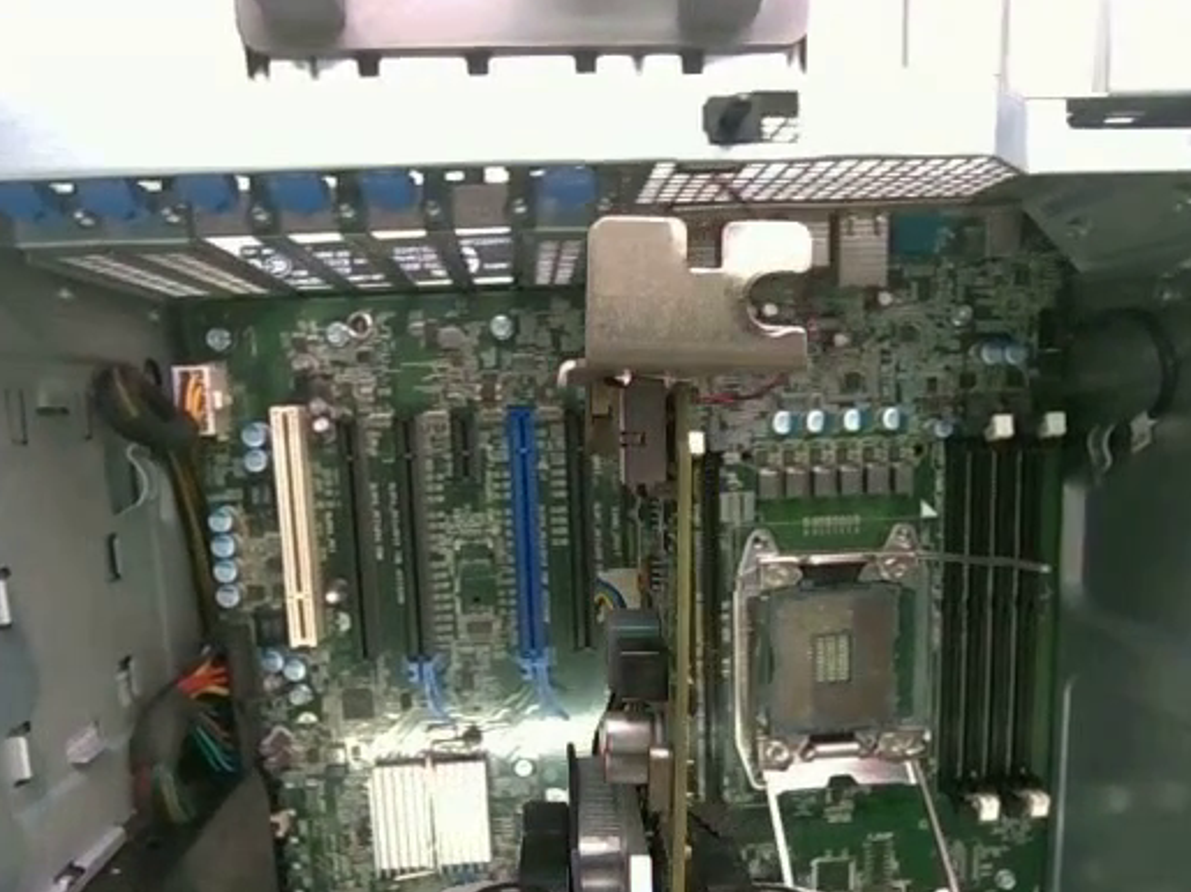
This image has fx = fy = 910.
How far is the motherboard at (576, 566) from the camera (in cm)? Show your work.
Real span ≈ 31.4 cm
Edges: (214, 563), (1049, 570)
Span in pixels = √((1049 − 214)² + (570 − 563)²) = 835 px
Distance = focal length × real span ÷ span in pixels = 910 × 31.4 ÷ 835 = 34.2 cm
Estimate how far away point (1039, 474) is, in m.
0.344
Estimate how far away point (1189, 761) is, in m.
0.289
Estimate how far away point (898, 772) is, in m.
0.351
